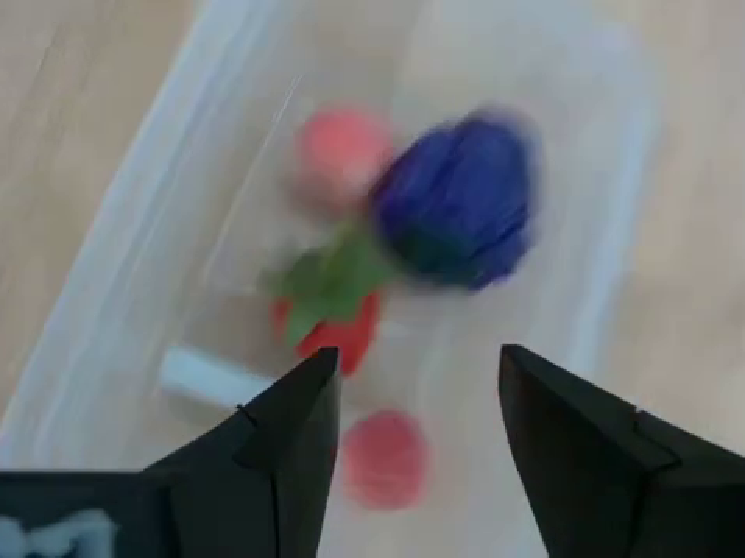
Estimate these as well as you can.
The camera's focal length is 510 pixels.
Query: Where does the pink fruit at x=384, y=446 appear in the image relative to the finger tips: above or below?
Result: Below
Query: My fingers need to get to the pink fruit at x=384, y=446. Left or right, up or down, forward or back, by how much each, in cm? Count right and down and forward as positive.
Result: -0.6, +4.5, +3.0
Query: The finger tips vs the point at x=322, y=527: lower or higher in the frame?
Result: Higher
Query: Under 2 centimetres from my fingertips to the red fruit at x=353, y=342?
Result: No
